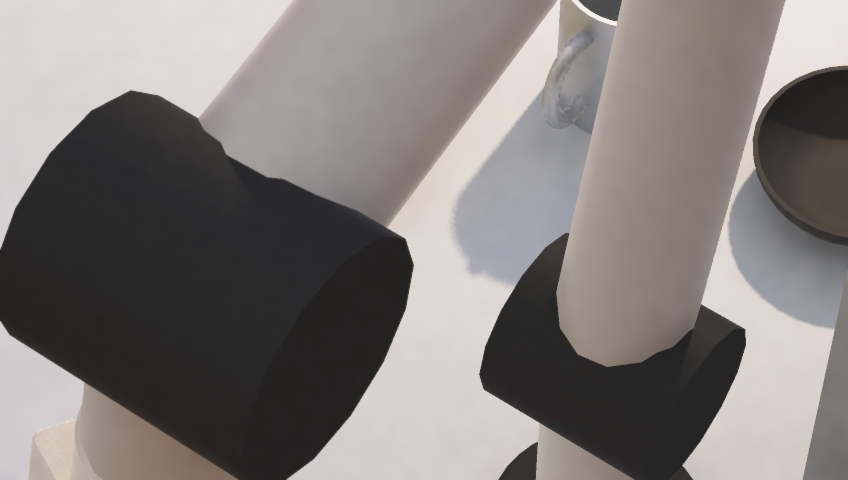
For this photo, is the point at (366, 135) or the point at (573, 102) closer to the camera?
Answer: From the camera's viewpoint, the closer of the point at (366, 135) and the point at (573, 102) is the point at (366, 135).
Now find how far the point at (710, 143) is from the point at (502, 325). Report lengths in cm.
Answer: Measured point to point, the point at (502, 325) and the point at (710, 143) are 16.9 centimeters apart.
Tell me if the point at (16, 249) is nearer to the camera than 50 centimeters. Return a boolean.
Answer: False
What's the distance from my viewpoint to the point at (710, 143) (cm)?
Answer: In camera coordinates, the point at (710, 143) has a depth of 121.8 centimeters.
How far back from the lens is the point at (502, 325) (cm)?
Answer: The point at (502, 325) has a depth from the camera of 133.7 centimeters.
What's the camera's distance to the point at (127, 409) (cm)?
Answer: From the look of it, the point at (127, 409) is 87.1 centimeters from the camera.
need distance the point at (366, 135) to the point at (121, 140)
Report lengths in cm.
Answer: In the real scene, the point at (366, 135) and the point at (121, 140) are separated by 7.5 centimeters, point to point.
